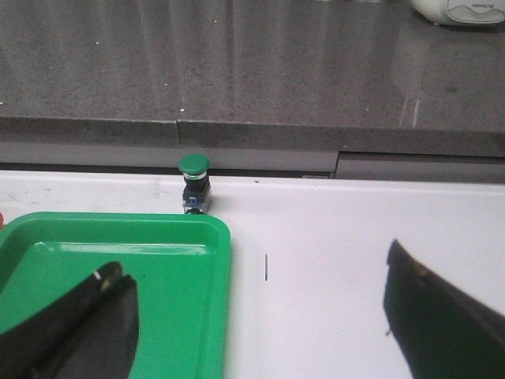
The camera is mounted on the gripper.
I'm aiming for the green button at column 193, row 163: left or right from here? Left.
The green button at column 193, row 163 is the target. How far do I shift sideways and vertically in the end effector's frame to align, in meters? It's 0.08 meters left and 0.08 meters down in the gripper's frame.
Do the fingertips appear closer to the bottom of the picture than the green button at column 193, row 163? Yes.
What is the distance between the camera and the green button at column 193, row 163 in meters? Roughly 0.48 meters from the viewpoint.
